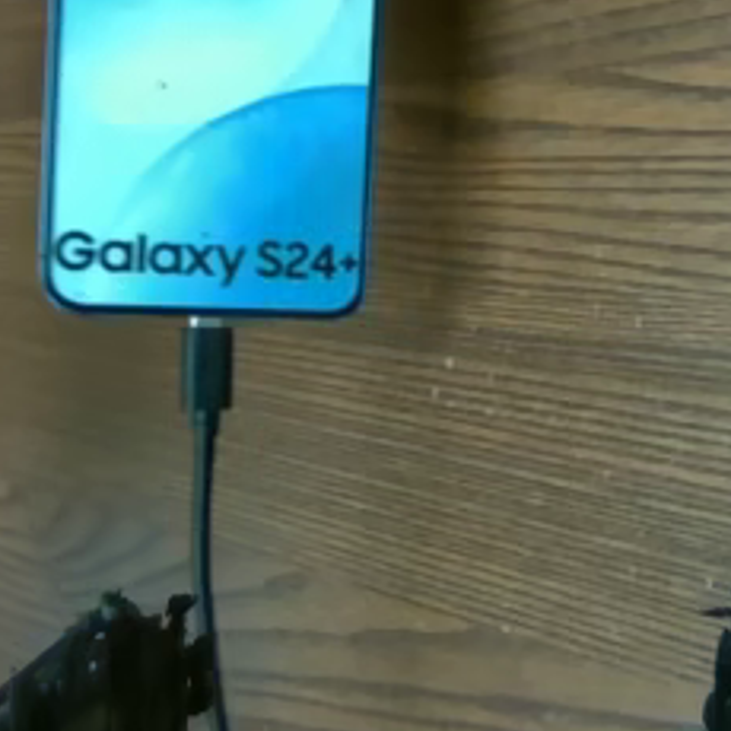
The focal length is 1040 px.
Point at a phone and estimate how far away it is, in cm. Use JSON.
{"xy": [217, 14], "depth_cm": 23.6}
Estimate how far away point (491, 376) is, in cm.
30.6
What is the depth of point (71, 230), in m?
0.230
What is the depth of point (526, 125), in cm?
29.5
